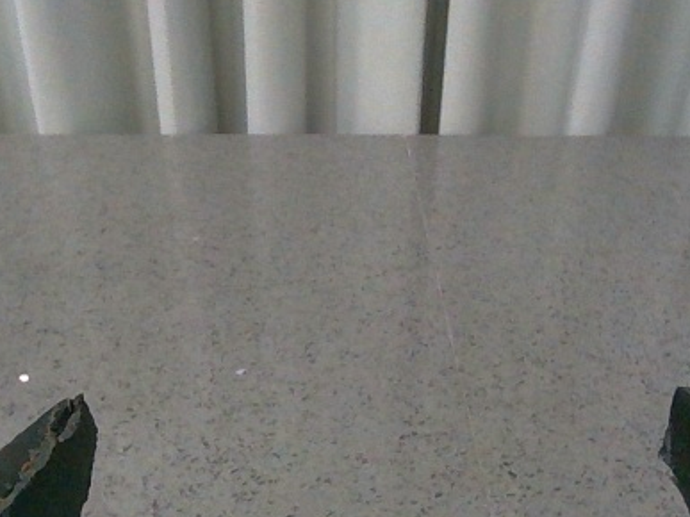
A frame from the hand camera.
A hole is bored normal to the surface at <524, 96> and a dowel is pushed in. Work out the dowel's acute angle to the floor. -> 1 degree
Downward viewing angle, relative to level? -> 30 degrees
